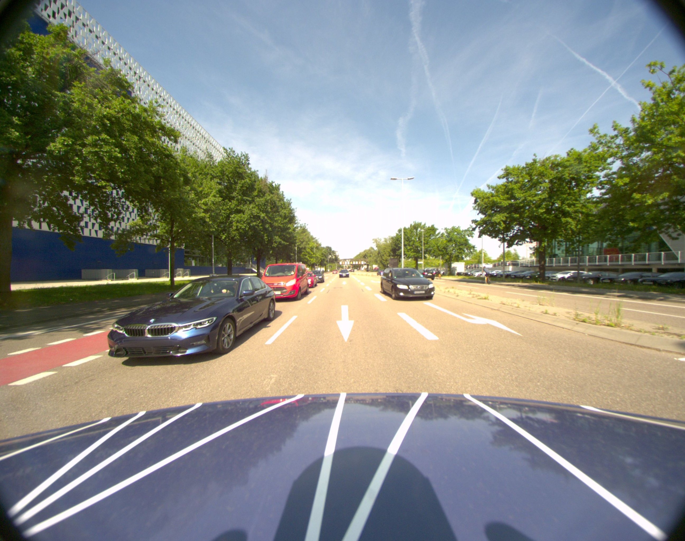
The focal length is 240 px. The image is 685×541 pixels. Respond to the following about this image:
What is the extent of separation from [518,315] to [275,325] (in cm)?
721

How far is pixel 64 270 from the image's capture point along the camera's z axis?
78.9 feet

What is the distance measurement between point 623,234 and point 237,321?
68.4ft

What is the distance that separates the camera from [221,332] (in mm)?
4345

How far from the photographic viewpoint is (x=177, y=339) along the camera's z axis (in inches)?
151

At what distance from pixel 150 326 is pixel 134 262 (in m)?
37.6

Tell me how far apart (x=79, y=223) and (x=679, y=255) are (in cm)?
5452

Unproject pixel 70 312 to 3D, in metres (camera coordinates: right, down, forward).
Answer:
(-11.51, 1.66, 10.13)

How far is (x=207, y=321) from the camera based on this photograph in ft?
13.7

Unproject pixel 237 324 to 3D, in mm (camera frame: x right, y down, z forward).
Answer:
(-2179, 1050, 4923)

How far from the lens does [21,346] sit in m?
5.96

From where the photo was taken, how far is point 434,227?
60.0m

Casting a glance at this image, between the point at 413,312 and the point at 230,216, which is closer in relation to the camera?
the point at 413,312

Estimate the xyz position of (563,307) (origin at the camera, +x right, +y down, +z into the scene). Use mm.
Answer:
(8616, 1352, 9432)

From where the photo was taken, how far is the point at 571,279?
74.1ft

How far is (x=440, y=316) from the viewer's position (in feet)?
25.7

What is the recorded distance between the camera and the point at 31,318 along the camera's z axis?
29.3 feet

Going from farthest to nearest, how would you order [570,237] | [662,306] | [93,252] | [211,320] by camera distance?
[93,252] > [570,237] > [662,306] > [211,320]

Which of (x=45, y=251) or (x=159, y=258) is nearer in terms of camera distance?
(x=45, y=251)

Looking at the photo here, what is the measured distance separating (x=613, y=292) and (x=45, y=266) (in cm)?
4552

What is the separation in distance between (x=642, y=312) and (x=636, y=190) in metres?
8.10

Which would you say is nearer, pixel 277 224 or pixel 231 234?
pixel 231 234

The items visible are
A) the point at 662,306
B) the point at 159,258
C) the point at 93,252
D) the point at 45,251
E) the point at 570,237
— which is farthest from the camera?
the point at 159,258
